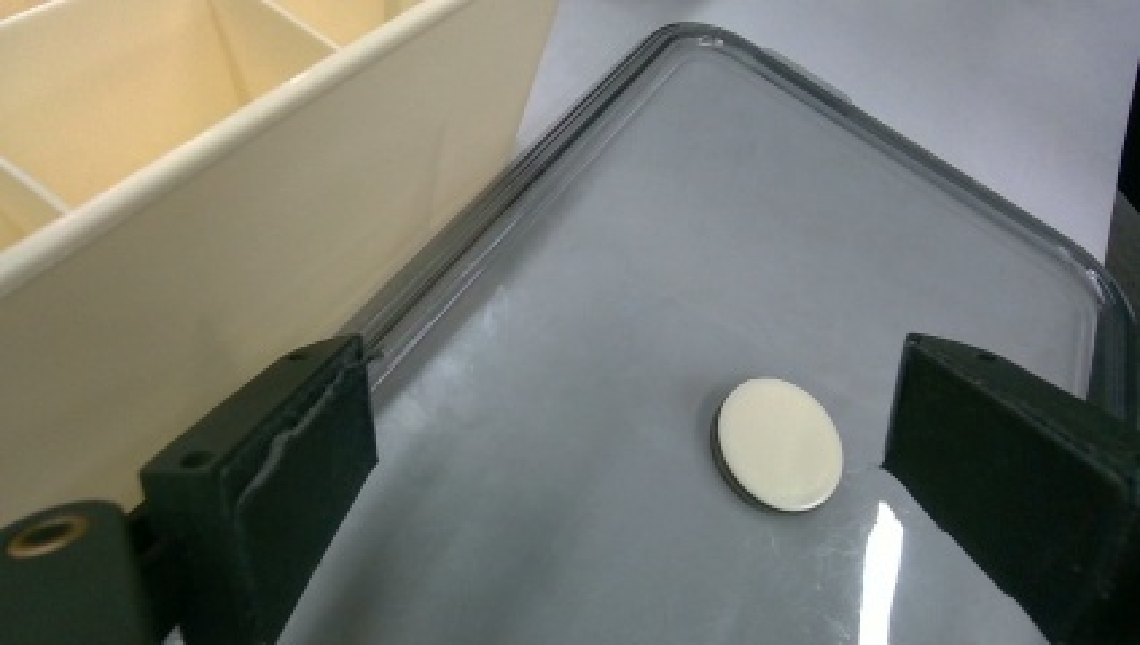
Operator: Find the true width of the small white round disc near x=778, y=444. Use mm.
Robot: Close to 35 mm.
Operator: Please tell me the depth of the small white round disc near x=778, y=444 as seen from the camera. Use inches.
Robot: I'd estimate 5.9 in.
